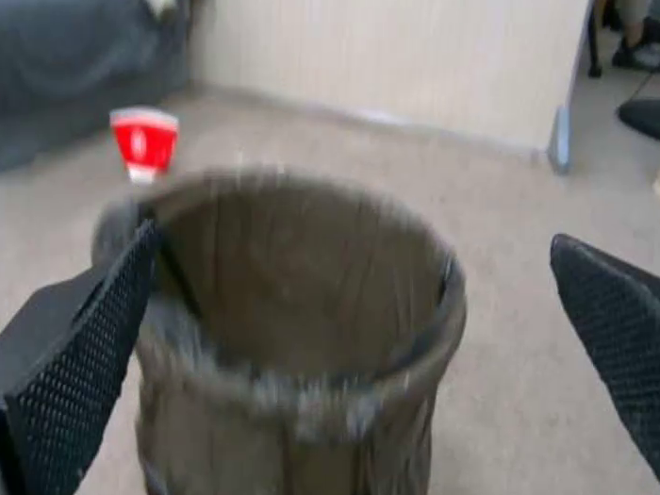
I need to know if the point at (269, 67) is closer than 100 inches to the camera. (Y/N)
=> Y
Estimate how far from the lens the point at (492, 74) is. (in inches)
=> The depth is 52.9 inches.
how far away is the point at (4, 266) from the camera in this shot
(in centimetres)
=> Somewhere near 73.5 centimetres.
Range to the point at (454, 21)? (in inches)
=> Roughly 52.1 inches.
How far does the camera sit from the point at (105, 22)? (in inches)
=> Estimated at 44.4 inches.
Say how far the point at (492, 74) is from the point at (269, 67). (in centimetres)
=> Somewhere around 69.7 centimetres.
